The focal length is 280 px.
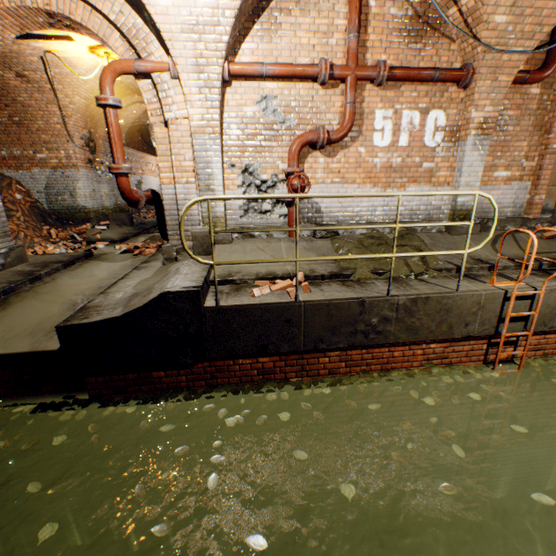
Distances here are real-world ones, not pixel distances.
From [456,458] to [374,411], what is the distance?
2.02 meters

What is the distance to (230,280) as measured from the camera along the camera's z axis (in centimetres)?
425

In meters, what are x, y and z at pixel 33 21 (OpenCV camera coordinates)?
(-3.93, -4.12, 4.53)

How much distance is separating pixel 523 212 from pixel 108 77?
27.2 feet

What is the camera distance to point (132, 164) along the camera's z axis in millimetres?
13823

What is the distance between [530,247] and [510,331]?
8.28 ft

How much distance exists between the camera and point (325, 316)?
3665 millimetres

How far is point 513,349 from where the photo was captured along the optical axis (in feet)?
14.1

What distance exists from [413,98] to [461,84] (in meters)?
0.85

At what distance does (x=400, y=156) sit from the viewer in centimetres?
542

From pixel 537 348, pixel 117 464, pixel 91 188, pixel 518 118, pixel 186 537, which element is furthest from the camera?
pixel 91 188

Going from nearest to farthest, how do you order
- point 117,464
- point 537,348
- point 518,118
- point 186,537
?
point 117,464 → point 537,348 → point 186,537 → point 518,118

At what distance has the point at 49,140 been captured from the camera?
890cm

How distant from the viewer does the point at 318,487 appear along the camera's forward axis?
4703 mm

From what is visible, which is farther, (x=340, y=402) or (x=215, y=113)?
(x=215, y=113)

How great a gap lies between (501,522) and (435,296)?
191 inches

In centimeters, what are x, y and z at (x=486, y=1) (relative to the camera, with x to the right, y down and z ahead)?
(307, -408, 417)

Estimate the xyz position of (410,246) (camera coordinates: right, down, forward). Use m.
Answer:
(2.32, -0.55, 4.94)

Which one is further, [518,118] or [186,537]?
[518,118]

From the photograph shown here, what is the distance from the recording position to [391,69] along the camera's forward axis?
4.83m

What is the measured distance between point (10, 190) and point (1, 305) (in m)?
6.83

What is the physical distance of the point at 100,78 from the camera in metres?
4.35

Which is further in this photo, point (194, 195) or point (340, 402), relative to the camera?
point (194, 195)
